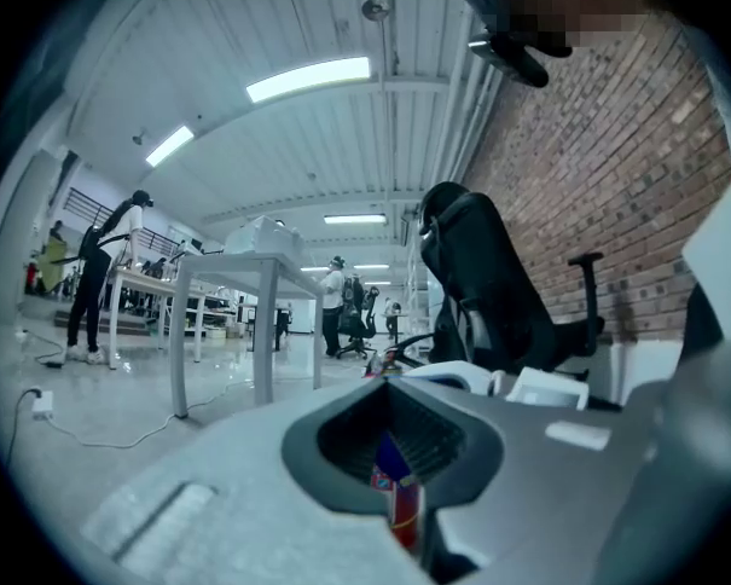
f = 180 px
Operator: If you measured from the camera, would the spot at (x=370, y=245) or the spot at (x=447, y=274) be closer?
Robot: The spot at (x=447, y=274).
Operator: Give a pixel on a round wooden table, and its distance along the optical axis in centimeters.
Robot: Not in the image.
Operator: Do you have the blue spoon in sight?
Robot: No.
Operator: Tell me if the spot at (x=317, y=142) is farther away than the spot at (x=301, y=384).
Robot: Yes.
